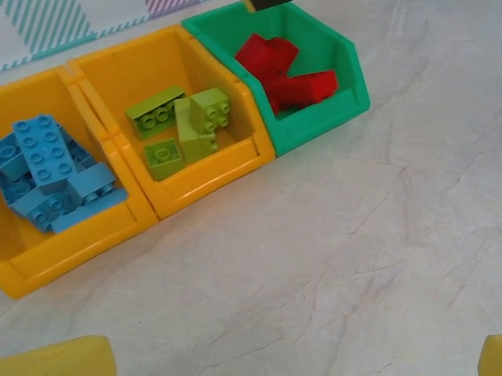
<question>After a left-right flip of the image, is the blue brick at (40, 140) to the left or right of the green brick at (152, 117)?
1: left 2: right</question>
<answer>2</answer>
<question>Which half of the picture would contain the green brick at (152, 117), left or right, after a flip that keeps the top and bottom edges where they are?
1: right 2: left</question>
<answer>1</answer>
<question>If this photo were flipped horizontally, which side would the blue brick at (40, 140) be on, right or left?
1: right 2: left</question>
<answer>1</answer>
